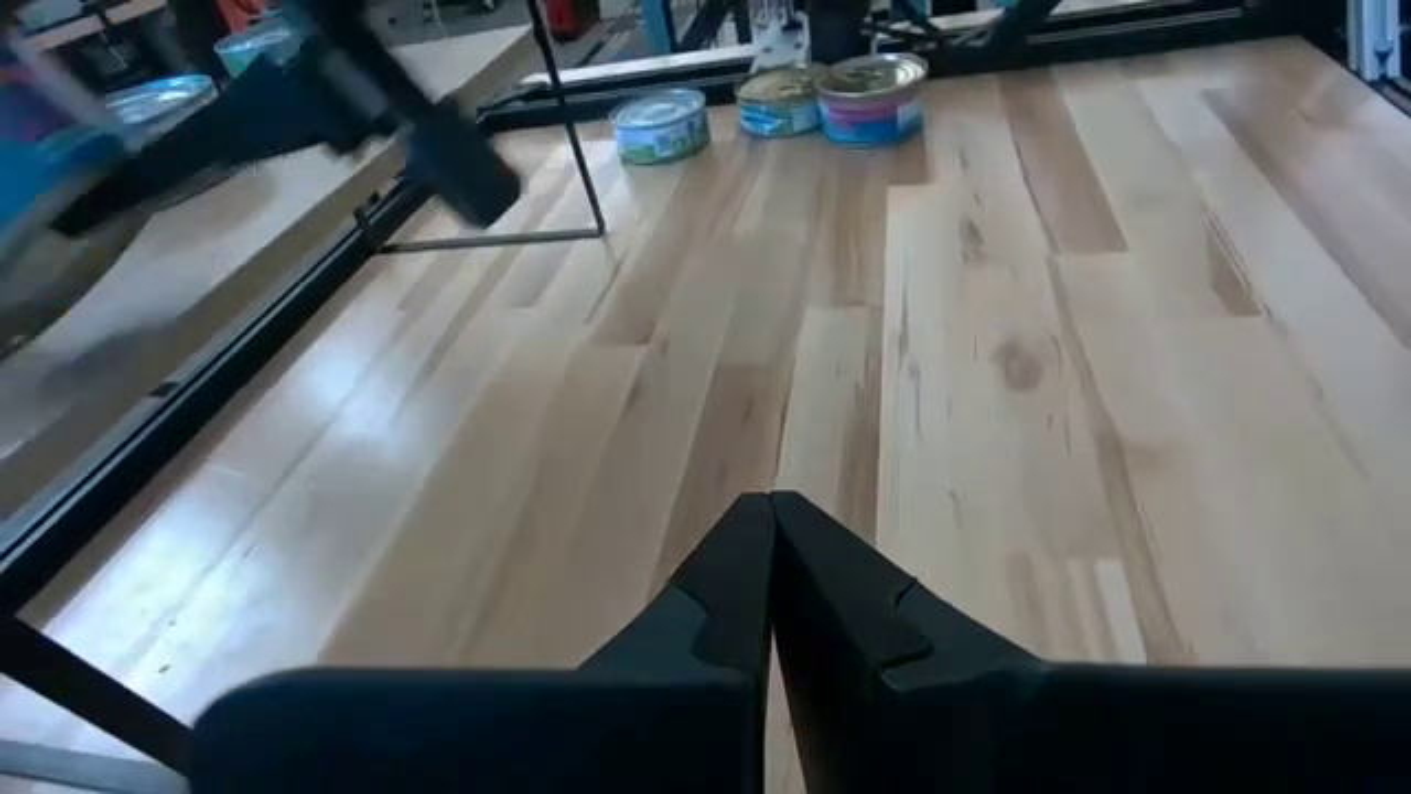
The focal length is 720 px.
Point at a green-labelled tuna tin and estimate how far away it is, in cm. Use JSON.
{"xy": [658, 120], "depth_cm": 59.4}
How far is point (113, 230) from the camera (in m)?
0.19
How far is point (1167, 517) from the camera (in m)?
0.27
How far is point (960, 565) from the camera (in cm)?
26.9
